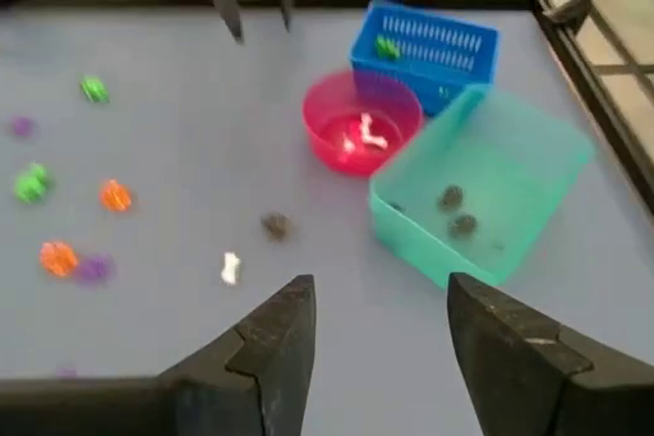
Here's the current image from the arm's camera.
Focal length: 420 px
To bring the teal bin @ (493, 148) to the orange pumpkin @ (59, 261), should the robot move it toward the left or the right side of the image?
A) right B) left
B
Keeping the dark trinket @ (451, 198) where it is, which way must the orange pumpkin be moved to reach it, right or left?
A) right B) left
A
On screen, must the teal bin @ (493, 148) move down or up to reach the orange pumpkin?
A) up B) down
B
